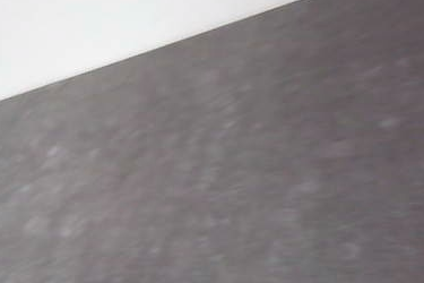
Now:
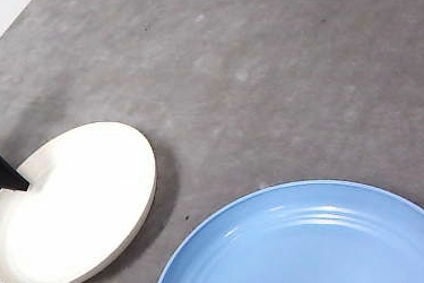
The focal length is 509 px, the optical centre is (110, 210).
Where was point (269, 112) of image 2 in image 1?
[92, 260]
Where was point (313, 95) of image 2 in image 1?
[124, 239]
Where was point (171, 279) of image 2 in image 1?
out of view
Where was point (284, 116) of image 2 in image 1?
[104, 261]
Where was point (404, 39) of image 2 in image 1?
[183, 183]
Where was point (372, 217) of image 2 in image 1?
out of view
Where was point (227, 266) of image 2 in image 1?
out of view
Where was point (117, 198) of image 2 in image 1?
out of view
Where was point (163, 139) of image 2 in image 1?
out of view
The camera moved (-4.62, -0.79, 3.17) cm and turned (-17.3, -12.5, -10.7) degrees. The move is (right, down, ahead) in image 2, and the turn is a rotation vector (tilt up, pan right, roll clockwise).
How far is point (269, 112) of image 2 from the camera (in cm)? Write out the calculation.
Same point in image 1: (92, 260)
Lens distortion: small
Without the rotation = (92, 260) rotated by (17.3, 12.5, 10.7) degrees = (210, 111)
Shift in x = 210 - 269 = -59 px
Pixels from centre = 210 - 110 = 100 px
Depth = (focal length * move right - pixels from centre * move ahead) / shift = (509 * (-4.62) - 100 * 3.17) / (-59) = (-2351.58 - 317) / (-59) = -2668.58 / (-59) = 45.2 cm
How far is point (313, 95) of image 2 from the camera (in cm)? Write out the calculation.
Same point in image 1: (124, 239)
Lens distortion: small
Without the rotation = (124, 239) rotated by (17.3, 12.5, 10.7) degrees = (249, 95)
Shift in x = 249 - 313 = -64 px
Pixels from centre = 249 - 110 = 139 px
Depth = (focal length * move right - pixels from centre * move ahead) / shift = (509 * (-4.62) - 139 * 3.17) / (-64) = (-2351.58 - 440.63) / (-64) = -2792.21 / (-64) = 43.6 cm
